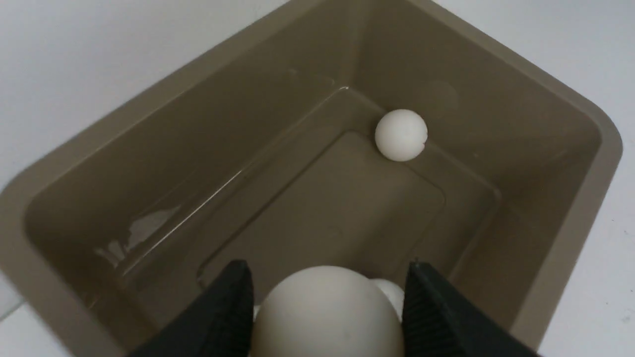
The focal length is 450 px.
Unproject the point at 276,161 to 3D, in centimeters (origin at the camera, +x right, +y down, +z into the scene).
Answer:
(-3.4, -1.8, 35.1)

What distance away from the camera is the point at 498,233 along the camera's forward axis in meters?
0.322

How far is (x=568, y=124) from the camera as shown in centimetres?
30.5

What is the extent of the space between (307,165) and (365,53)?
0.108m

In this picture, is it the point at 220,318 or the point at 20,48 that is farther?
the point at 20,48

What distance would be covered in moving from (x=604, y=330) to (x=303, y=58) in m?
0.288

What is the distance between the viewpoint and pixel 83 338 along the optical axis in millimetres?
180

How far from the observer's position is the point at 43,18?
0.172 metres

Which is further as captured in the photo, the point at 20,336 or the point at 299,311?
the point at 20,336

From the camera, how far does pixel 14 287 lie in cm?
18.6

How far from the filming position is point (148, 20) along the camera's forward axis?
21.4 cm

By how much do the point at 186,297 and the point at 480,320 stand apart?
0.231m

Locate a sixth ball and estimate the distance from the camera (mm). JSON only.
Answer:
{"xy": [325, 313], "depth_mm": 113}

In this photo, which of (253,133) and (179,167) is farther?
(253,133)

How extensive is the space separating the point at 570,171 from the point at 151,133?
25.9cm

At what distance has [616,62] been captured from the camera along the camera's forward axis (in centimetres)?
50.4

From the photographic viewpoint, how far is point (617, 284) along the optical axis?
0.340m

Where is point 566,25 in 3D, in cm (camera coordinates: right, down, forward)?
(28.9, -18.7, 52.8)
